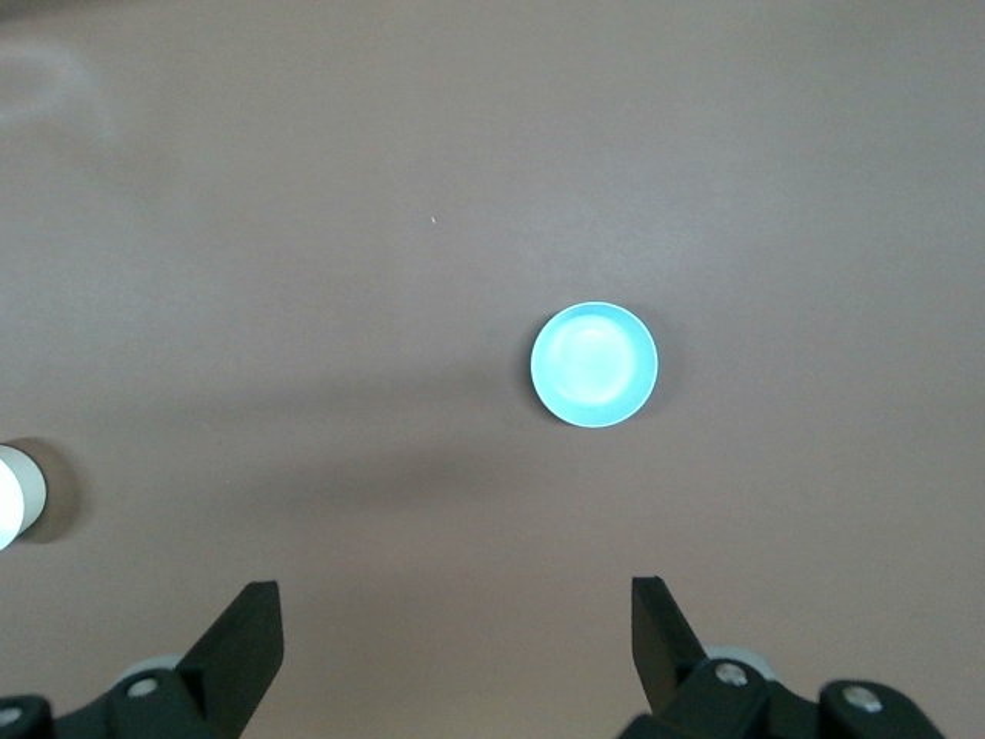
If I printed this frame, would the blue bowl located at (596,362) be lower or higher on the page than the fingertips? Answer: The blue bowl located at (596,362) is higher in the frame.
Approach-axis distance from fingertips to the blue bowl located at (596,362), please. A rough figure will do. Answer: 0.43 m ahead.
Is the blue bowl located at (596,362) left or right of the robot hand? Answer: It's right for the blue bowl located at (596,362).
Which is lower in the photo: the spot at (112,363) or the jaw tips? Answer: In the photo, the jaw tips appear lower than the spot at (112,363).
